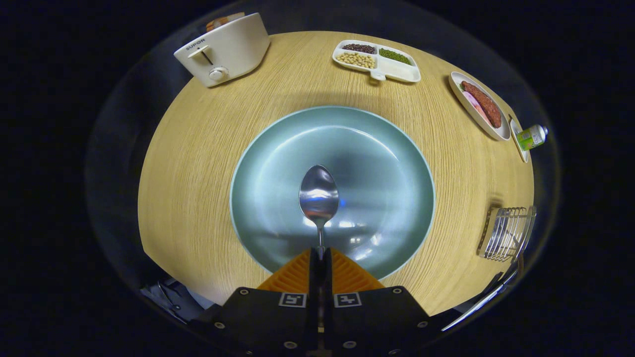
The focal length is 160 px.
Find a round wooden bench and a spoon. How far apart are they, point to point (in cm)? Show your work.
Round wooden bench: at (209, 164), depth ≈ 20.4 cm
Spoon: at (319, 196), depth ≈ 16.2 cm
Offset in the image plane ≈ 17.7 cm
Depth offset = 20.4 − 16.2 = 4.2 cm
Distance = √(offset in the image plane² + depth offset²) = √(17.7² + 4.2²) = 18.2 cm
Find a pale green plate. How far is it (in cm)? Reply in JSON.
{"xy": [387, 164], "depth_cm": 17.4}
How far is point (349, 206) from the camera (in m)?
0.17
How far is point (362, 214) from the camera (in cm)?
17.2
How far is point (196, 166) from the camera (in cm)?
20.6
